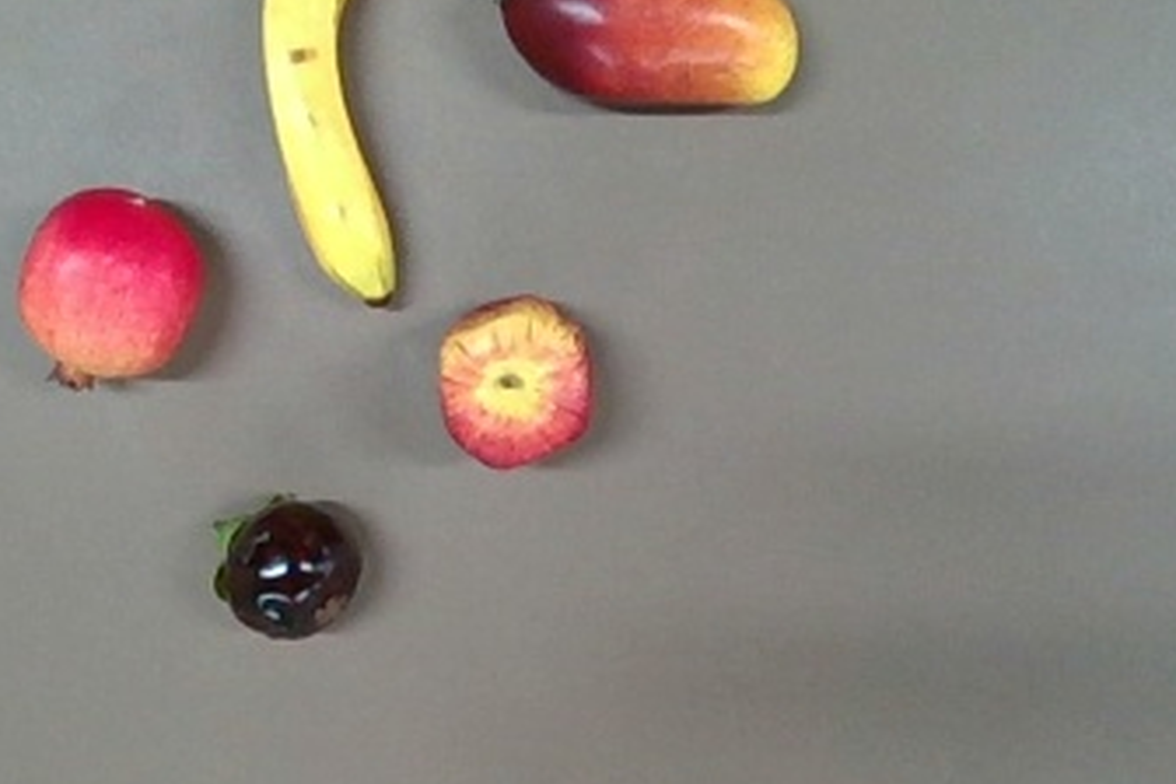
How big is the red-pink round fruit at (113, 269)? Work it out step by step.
Physical size ≈ 7.8 cm
Endpoints: (113, 190), (113, 379)
Apparent size = 379 - 190 = 189 px
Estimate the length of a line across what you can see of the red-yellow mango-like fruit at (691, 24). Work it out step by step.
Physical size ≈ 11.7 cm
Endpoints: (505, 24), (796, 24)
Apparent size = 796 - 505 = 291 px
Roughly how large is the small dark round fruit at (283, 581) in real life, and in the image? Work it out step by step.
Physical size ≈ 6.1 cm
Endpoints: (259, 632), (321, 507)
Apparent size = √((321 - 259)² + (632 - 507)²) = 140 px
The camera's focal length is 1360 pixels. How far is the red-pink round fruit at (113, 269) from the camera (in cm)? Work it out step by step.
Distance from the camera = focal length · physical size / apparent size = 1360 · 7.8 / 189 = 56.1 cm
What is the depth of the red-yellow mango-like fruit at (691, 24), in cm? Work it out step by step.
Distance from the camera = focal length · physical size / apparent size = 1360 · 11.7 / 291 = 54.7 cm
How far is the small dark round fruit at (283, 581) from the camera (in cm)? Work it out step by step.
Distance from the camera = focal length · physical size / apparent size = 1360 · 6.1 / 140 = 59.3 cm
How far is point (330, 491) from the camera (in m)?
0.63
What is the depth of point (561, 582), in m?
0.63
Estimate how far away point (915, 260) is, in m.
0.60
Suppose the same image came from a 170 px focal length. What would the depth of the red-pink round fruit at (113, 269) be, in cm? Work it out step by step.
Distance from the camera = focal length · physical size / apparent size = 170 · 7.8 / 189 = 7.0 cm
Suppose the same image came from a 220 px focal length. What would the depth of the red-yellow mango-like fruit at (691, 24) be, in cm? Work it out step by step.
Distance from the camera = focal length · physical size / apparent size = 220 · 11.7 / 291 = 8.8 cm
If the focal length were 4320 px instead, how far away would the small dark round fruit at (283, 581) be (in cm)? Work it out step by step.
Distance from the camera = focal length · physical size / apparent size = 4320 · 6.1 / 140 = 188.2 cm
